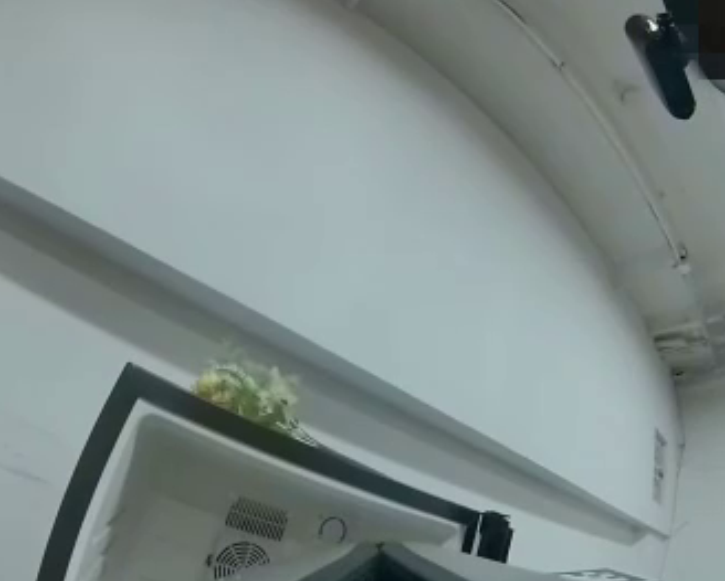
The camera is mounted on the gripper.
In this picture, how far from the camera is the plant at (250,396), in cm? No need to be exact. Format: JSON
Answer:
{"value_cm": 42}
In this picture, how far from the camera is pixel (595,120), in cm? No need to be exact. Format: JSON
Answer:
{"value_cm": 141}
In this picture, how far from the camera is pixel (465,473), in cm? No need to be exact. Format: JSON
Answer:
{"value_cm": 91}
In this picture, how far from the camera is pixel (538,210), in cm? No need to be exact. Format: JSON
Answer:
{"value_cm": 155}
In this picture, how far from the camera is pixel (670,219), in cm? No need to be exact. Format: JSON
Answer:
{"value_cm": 169}
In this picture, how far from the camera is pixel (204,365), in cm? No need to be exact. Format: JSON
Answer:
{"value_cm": 69}
